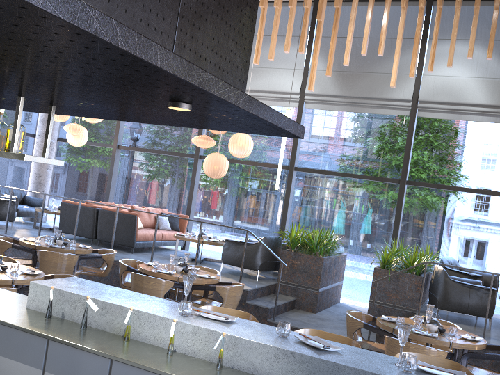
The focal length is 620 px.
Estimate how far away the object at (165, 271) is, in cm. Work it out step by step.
Edge pixels: (152, 271), (176, 271)
True size: about 30.5 cm
Size in pixels = 176 - 152 = 24 px
Distance from the camera = focal length * true size / size in pixels = 620 * 30.5 / 24 = 787.9 cm
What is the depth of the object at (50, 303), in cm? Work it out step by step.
Edge pixels: (53, 287), (47, 319)
True size: about 20.6 cm
Size in pixels = sqrt((53 - 47)^2 + (319 - 287)^2) = 33 px
Distance from the camera = focal length * true size / size in pixels = 620 * 20.6 / 33 = 387.0 cm
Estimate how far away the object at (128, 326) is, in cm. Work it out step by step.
Edge pixels: (130, 307), (127, 341)
True size: about 20.3 cm
Size in pixels = sqrt((130 - 127)^2 + (341 - 307)^2) = 34 px
Distance from the camera = focal length * true size / size in pixels = 620 * 20.3 / 34 = 370.2 cm
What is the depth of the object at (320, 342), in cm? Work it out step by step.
Edge pixels: (293, 333), (342, 349)
True size: about 29.5 cm
Size in pixels = sqrt((342 - 293)^2 + (349 - 333)^2) = 52 px
Distance from the camera = focal length * true size / size in pixels = 620 * 29.5 / 52 = 351.7 cm
